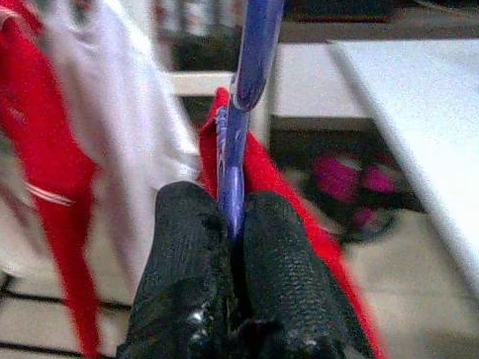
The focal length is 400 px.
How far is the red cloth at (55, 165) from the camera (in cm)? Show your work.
Real size ~ 8.1 cm
Edge pixels: (24, 177), (85, 155)
Size in pixels = sqrt((85 - 24)**2 + (177 - 155)**2) = 65 px
Distance = focal length * real size / size in pixels = 400 * 8.1 / 65 = 49.8 cm
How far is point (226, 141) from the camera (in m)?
0.082
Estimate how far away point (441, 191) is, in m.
0.286
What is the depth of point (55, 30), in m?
0.582
